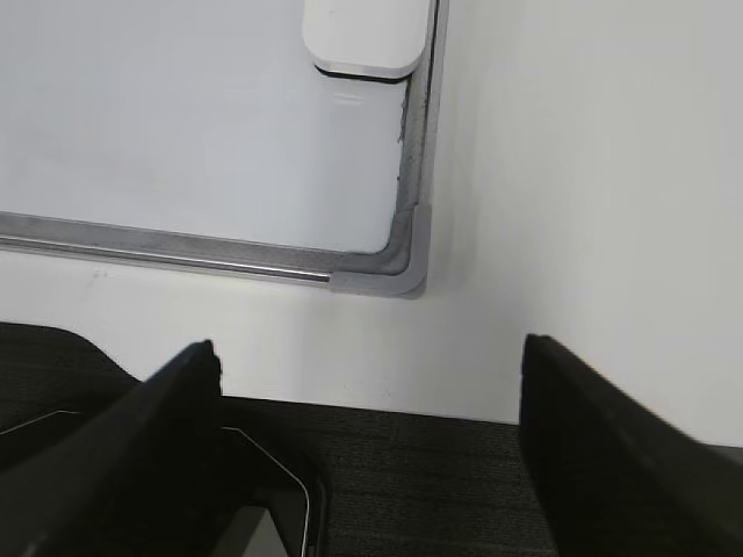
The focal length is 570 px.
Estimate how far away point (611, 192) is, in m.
0.305
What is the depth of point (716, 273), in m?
0.297
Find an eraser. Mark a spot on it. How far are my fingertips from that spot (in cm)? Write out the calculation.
Where the fingertips would meet: pixel (368, 376), depth ≈ 12.1 cm
Eraser: pixel (362, 35), depth ≈ 28.2 cm
Forward = object depth - fingertip depth = 28.2 - 12.1 = 16.1 cm
Right of the fingertips ≈ -0.4 cm
Down from the fingertips ≈ -13.5 cm
Straight-line distance = sqrt(forward^2 + right^2 + down^2) = sqrt(16.1^2 + (-0.4)^2 + (-13.5)^2) = 21.0 cm
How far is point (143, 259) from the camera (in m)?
0.282
